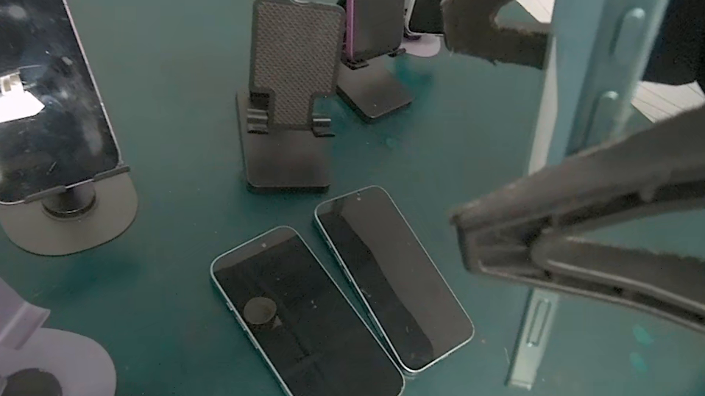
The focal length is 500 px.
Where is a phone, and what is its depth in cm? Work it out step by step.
Position in the image: (413, 306)
Edges: (344, 195), (443, 357)
Size in the image = sqrt((443 - 344)^2 + (357 - 195)^2) = 190 px
Real size ≈ 14.6 cm
Depth = focal length * real size / size in the image = 500 * 14.6 / 190 = 38.4 cm
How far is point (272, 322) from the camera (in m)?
0.336
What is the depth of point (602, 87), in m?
0.074
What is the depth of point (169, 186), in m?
0.382
